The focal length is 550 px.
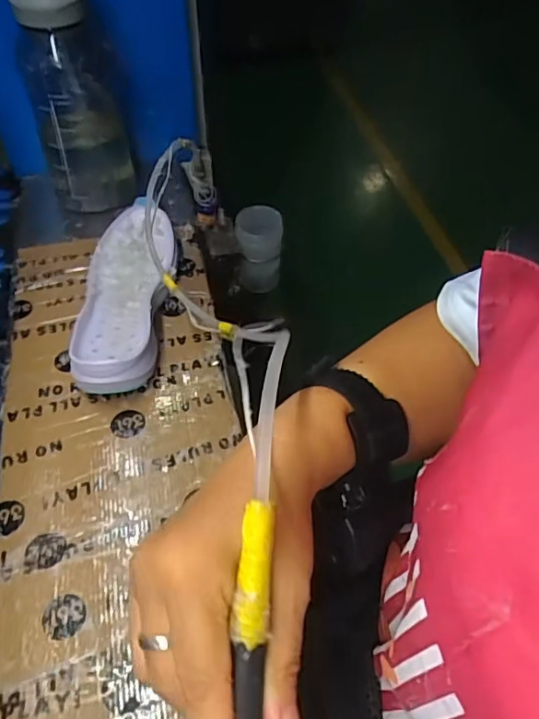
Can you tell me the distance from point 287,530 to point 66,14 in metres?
0.664

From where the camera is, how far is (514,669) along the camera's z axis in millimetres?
178

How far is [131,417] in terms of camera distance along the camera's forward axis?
1.859ft

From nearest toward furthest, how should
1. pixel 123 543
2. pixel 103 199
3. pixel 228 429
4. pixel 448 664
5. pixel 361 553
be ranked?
pixel 448 664 < pixel 361 553 < pixel 123 543 < pixel 228 429 < pixel 103 199

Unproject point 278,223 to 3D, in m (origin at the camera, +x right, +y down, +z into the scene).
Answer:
(0.015, -0.216, 0.879)

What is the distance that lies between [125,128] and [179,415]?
507mm

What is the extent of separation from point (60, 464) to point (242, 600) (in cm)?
38.6

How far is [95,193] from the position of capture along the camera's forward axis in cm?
78.4

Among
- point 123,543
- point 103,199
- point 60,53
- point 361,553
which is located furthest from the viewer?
point 103,199

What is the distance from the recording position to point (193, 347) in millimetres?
633

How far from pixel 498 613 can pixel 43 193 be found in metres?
0.853

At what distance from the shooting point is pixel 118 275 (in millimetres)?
683

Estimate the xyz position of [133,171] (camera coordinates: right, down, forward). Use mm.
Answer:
(-211, -291, 859)

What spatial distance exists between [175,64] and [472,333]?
2.197ft

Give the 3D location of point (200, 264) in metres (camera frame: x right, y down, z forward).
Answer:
(-0.091, -0.125, 0.728)

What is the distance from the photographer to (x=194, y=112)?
35.05 inches

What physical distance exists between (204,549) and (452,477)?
0.102 m

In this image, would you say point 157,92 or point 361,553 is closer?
point 361,553

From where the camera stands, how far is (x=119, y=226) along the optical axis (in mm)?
723

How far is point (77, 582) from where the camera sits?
1.527 ft

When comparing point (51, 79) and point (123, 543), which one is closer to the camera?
point (123, 543)

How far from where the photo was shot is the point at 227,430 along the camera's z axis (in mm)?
560

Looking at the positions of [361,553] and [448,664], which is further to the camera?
[361,553]
